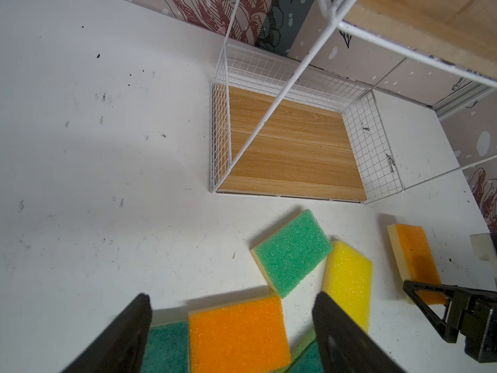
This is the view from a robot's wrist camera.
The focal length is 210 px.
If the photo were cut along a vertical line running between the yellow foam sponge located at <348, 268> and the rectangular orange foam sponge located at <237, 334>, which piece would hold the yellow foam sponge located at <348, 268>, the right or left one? right
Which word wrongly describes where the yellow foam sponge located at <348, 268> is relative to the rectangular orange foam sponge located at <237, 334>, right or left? left
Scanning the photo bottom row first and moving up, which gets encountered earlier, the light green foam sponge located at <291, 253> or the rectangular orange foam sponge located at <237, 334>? the rectangular orange foam sponge
